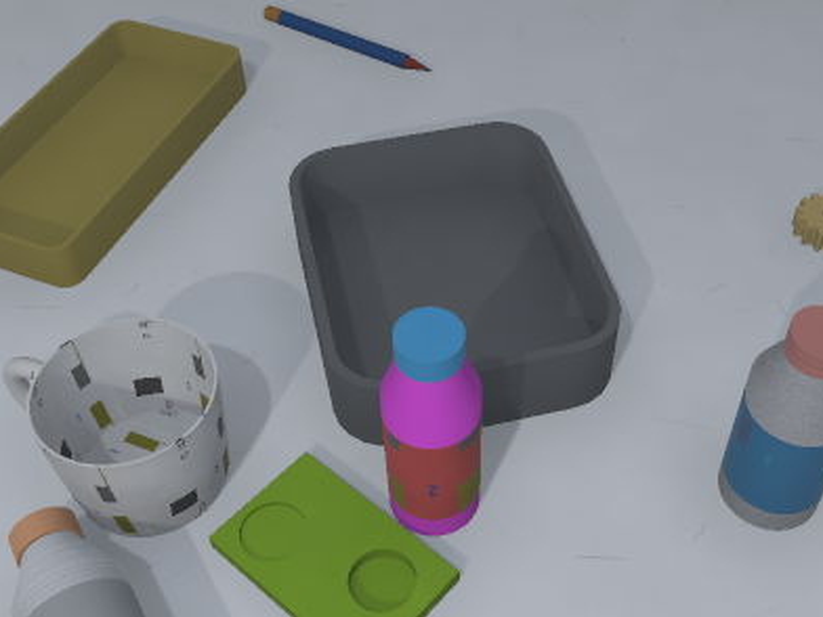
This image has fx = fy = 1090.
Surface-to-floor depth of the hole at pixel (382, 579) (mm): 8 millimetres
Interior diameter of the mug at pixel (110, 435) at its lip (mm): 82 millimetres
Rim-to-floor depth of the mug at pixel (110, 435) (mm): 66 millimetres
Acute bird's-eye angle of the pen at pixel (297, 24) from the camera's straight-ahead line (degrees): 56 deg
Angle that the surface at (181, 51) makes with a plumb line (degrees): 0 deg
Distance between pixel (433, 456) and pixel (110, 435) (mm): 189 millimetres
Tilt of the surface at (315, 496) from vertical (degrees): 90 deg
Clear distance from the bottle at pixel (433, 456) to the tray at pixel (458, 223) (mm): 11 millimetres
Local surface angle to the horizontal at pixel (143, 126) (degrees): 0 deg
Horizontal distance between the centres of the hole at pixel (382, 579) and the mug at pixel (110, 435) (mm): 134 millimetres
